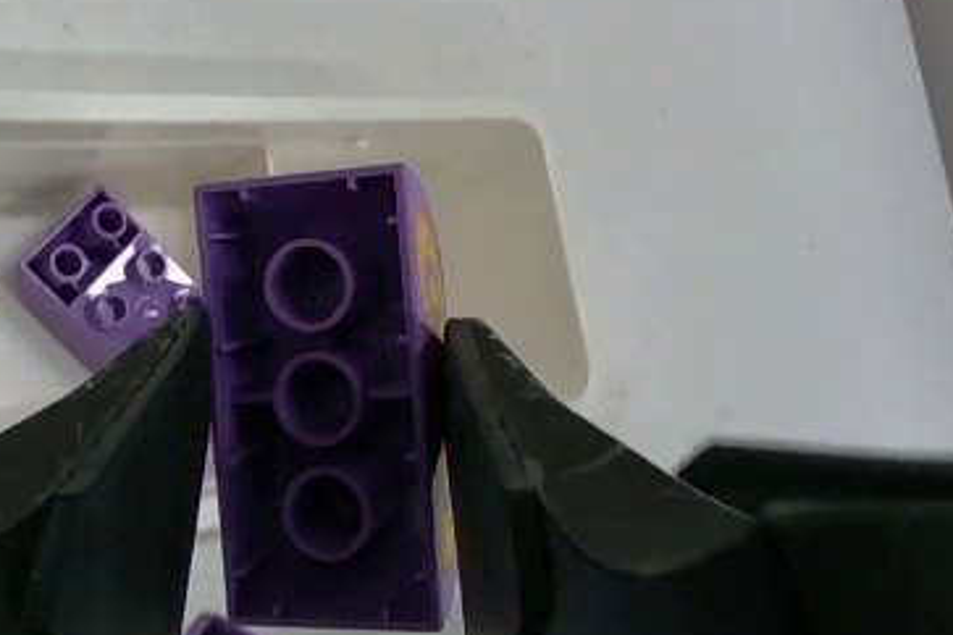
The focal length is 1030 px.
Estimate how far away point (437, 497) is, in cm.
14.0
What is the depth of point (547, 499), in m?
0.081
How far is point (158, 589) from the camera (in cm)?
10.3
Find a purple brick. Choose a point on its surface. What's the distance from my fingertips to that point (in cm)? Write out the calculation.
Where the fingertips would meet: at (343, 339), depth ≈ 14.9 cm
Purple brick: at (321, 266), depth ≈ 14.4 cm
Ahead = object depth − fingertip depth = 14.4 − 14.9 = -0.5 cm
Right of the fingertips ≈ -0.3 cm
Down from the fingertips ≈ -1.1 cm
Distance = √(ahead² + right² + down²) = √((-0.5)² + (-0.3)² + (-1.1)²) = 1.2 cm
